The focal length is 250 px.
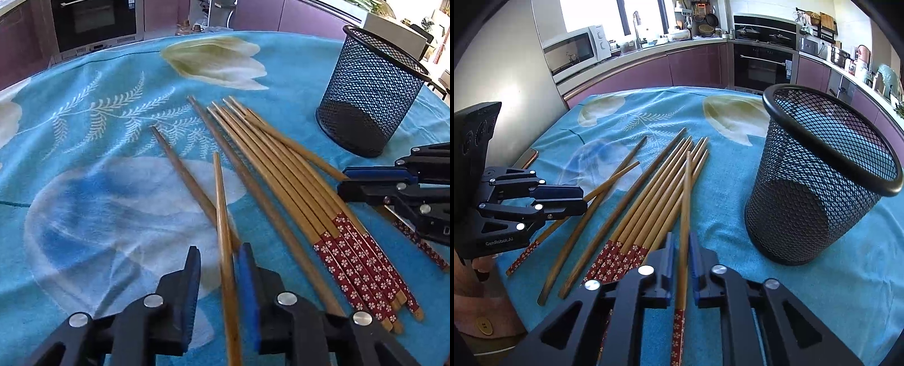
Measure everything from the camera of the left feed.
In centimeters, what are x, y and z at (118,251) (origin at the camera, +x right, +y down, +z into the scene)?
(-5.8, 3.7, 12.3)

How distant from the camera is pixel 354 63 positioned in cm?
16.4

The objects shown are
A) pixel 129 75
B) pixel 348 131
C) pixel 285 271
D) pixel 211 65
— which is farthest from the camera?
pixel 211 65

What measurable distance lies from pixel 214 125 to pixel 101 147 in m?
0.089

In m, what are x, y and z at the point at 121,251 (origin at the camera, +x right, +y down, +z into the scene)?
(-0.056, 0.037, 0.124)

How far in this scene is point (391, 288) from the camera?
12.1 centimetres

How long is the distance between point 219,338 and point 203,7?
6.671 feet

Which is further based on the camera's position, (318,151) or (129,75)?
(129,75)

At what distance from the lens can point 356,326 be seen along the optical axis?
6.0 cm

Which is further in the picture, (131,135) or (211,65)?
(211,65)

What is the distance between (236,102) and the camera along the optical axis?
22.1cm

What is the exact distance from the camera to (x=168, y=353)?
0.062m

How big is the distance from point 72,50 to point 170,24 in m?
0.959

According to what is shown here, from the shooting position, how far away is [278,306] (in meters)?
0.073

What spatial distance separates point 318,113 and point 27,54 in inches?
70.19

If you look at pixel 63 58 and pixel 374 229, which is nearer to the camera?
pixel 374 229

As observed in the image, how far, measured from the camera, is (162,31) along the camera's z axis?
202.8cm

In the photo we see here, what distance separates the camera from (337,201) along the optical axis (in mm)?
161

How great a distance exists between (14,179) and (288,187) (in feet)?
0.664

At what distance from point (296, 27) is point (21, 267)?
1112mm

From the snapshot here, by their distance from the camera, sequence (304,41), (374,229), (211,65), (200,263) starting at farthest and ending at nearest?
(304,41)
(211,65)
(374,229)
(200,263)

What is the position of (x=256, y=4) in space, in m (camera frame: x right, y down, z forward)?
(0.169, -0.906, 1.023)

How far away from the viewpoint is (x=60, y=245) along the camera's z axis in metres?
0.119
